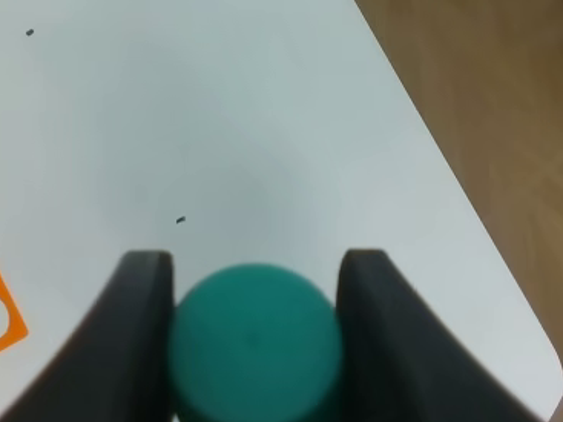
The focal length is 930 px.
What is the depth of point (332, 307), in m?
0.11
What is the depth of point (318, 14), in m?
0.69
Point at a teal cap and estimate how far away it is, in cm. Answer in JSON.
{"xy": [256, 356], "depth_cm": 10.6}
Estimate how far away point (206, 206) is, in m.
0.50
